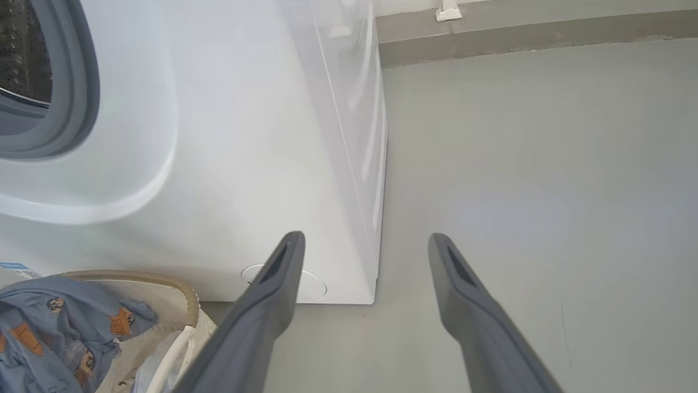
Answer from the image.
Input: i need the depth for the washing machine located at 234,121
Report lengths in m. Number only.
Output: 0.212
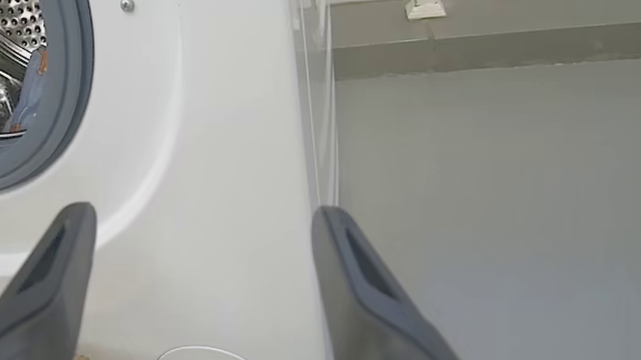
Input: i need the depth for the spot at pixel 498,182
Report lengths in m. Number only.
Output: 0.837
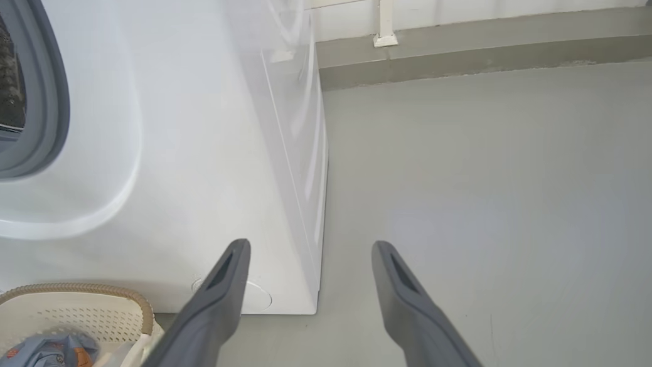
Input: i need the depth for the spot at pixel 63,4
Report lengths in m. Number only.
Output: 0.179
